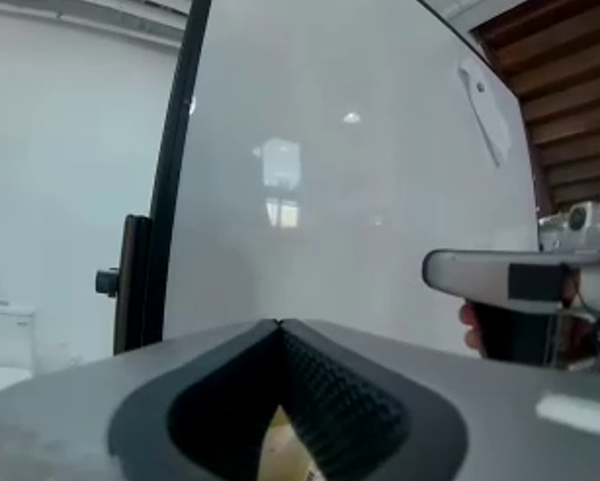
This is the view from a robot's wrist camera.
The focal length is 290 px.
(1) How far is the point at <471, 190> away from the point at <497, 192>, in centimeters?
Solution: 16.1
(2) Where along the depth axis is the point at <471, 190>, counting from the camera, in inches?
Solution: 22.6
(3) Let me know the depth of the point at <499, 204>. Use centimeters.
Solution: 67.1
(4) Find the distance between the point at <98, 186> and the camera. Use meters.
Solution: 1.606
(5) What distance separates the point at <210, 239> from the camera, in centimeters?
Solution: 26.1
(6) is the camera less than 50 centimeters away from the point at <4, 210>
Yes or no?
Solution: no
